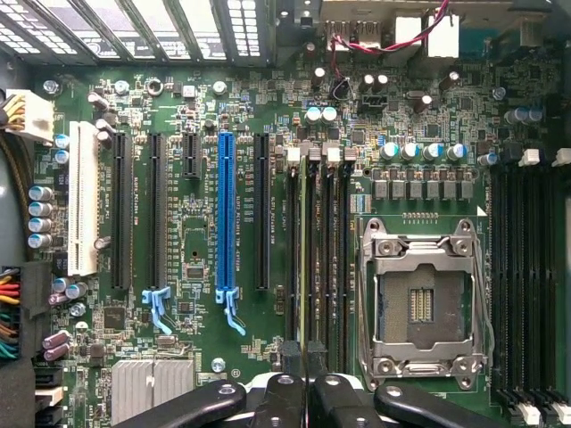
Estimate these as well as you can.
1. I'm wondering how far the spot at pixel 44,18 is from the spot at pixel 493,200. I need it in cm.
26.0 cm.
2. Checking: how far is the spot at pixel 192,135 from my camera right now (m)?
0.201 m.
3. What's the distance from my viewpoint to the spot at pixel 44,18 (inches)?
6.4 in.
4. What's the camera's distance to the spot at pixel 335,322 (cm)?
20.8 cm.
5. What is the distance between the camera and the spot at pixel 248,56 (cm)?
19.9 cm.
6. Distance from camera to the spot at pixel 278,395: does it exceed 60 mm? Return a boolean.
True
